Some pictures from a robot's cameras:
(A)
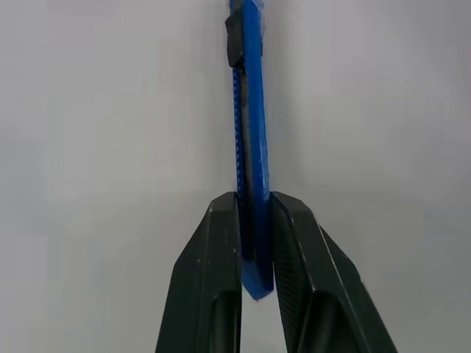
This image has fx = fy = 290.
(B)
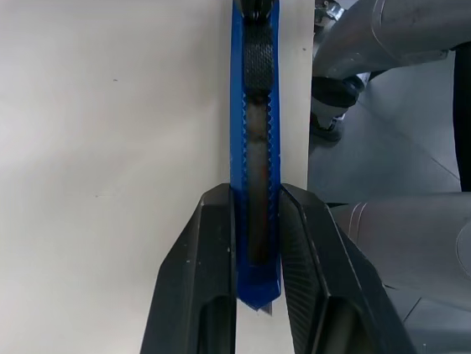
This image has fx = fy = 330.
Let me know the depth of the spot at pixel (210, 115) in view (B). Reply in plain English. That's 11.0 cm.
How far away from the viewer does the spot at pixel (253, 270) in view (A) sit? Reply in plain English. Roughly 9.0 cm.
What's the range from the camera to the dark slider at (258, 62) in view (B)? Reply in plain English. Maybe 9.6 cm.
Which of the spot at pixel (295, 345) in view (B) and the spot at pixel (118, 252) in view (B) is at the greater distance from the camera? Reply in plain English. The spot at pixel (118, 252) in view (B).
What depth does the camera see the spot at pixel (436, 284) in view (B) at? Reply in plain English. The spot at pixel (436, 284) in view (B) sits about 28.2 cm away.
